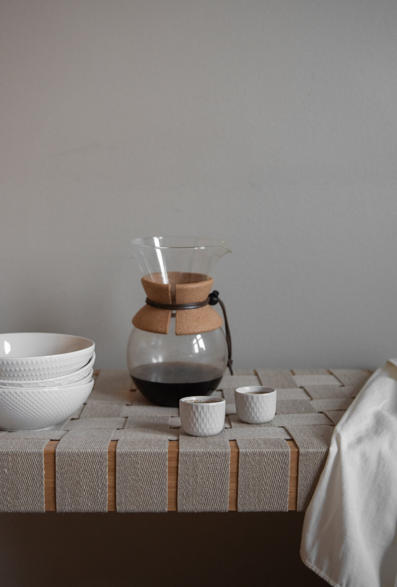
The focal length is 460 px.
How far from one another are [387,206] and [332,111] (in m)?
0.25

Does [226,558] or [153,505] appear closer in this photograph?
[153,505]

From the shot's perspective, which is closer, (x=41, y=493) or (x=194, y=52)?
(x=41, y=493)

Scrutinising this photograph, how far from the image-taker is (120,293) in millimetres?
1056

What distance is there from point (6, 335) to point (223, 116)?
64cm

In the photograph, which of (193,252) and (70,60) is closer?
(193,252)

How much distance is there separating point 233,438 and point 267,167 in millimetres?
612

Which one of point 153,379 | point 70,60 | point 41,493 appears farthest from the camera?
point 70,60

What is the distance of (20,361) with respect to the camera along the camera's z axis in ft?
2.25

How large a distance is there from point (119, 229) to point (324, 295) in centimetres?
50

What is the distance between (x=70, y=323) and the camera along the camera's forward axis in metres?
1.06

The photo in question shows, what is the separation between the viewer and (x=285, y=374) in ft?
3.31

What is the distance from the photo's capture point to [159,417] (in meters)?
0.77

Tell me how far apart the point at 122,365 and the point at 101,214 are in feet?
1.16

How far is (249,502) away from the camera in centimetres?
65

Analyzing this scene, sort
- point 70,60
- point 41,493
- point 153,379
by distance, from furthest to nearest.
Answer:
point 70,60
point 153,379
point 41,493

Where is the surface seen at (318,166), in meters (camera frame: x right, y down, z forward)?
(0.27, -0.29, 1.03)

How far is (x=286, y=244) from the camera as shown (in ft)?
3.43

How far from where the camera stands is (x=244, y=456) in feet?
2.11

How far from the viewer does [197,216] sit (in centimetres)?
103

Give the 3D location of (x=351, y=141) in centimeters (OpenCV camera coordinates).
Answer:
(34, -34, 102)

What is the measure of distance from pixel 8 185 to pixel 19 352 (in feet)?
1.29

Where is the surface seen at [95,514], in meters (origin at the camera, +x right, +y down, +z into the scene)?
(-0.24, 0.51, 1.06)
